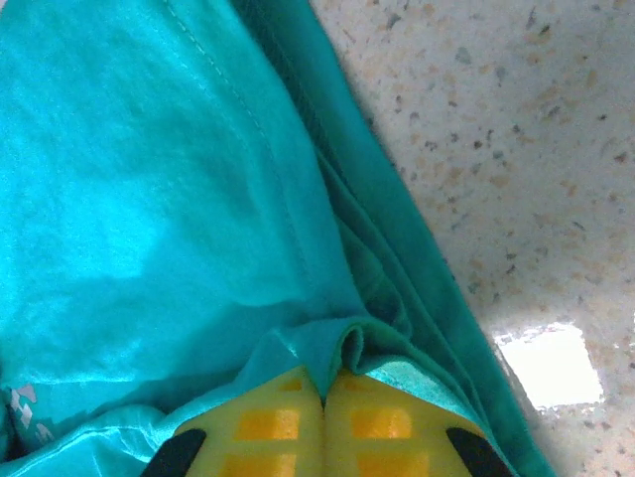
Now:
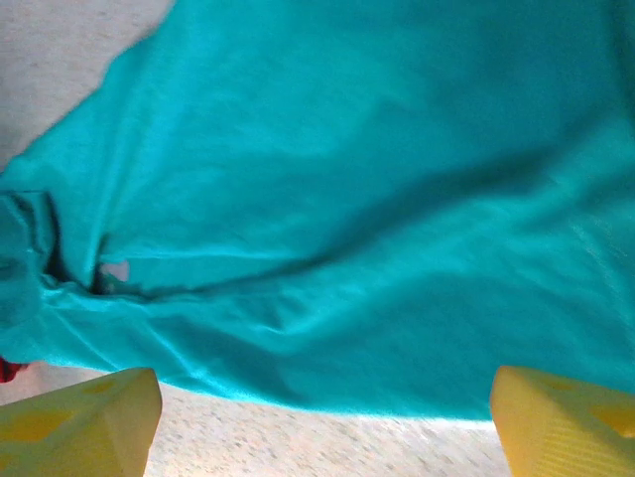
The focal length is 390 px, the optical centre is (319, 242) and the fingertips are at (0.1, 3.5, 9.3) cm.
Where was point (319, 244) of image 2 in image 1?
[166, 364]
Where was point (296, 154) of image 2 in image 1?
[120, 278]
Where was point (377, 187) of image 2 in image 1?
[193, 307]
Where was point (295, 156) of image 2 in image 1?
[119, 281]
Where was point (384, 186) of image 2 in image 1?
[197, 305]
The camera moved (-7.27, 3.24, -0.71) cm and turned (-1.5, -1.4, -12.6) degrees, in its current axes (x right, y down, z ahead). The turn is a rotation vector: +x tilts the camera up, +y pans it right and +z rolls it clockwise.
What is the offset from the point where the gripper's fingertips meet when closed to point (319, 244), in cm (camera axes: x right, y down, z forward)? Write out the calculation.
Same point in image 1: (166, 364)
Lens distortion: small
Without the rotation = (166, 364) rotated by (1.5, 1.4, 12.6) degrees = (156, 317)
Parallax in x = 156 − 319 = -163 px
Pixels from centre = 156 − 319 = -163 px
Depth = (focal length × move right − pixels from centre × move ahead) ÷ parallax = (390 × (-7.27) − (-163) × (-0.71)) ÷ (-163) = (-2835.3 − 115.73) ÷ (-163) = -2951.03 ÷ (-163) = 18.1 cm
Right of the camera = (x − centre x) × depth ÷ focal length = (319 − 319) × 18.1 ÷ 390 = 0.0 cm
Down from the camera = (y − centre y) × depth ÷ focal length = (244 − 242) × 18.1 ÷ 390 = 0.1 cm
Offset = (right, down, depth) − fingertips = (0.0, 0.1, 18.1) − (0.1, 3.5, 9.3) = (-0.1, -3.4, 8.8) cm
Is that point where the fingertips would close? no
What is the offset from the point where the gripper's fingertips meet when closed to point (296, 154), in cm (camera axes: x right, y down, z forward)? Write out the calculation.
Same point in image 1: (120, 278)
Lens distortion: small
Without the rotation = (120, 278) rotated by (1.5, 1.4, 12.6) degrees = (130, 225)
Parallax in x = 130 − 296 = -166 px
Pixels from centre = 130 − 319 = -189 px
Depth = (focal length × move right − pixels from centre × move ahead) ÷ parallax = (390 × (-7.27) − (-189) × (-0.71)) ÷ (-166) = (-2835.3 − 134.19) ÷ (-166) = -2969.49 ÷ (-166) = 17.9 cm
Right of the camera = (x − centre x) × depth ÷ focal length = (296 − 319) × 17.9 ÷ 390 = -1.1 cm
Down from the camera = (y − centre y) × depth ÷ focal length = (154 − 242) × 17.9 ÷ 390 = -4.0 cm
Offset = (right, down, depth) − fingertips = (-1.1, -4.0, 17.9) − (0.1, 3.5, 9.3) = (-1.2, -7.5, 8.6) cm
Is that point where the fingertips would close? no
